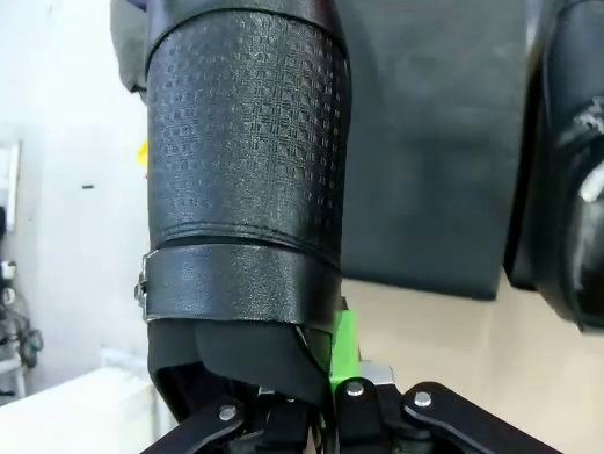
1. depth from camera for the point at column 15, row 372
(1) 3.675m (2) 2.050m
2
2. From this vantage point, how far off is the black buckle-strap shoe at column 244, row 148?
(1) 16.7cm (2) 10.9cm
2
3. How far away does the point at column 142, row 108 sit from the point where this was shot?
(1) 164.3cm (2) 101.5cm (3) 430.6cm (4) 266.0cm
1
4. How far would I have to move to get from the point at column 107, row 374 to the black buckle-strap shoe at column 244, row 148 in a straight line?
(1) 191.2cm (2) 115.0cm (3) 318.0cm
1
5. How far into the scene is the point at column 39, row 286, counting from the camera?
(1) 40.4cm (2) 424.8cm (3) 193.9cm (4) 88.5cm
3
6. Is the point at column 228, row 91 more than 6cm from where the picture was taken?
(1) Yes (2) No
1
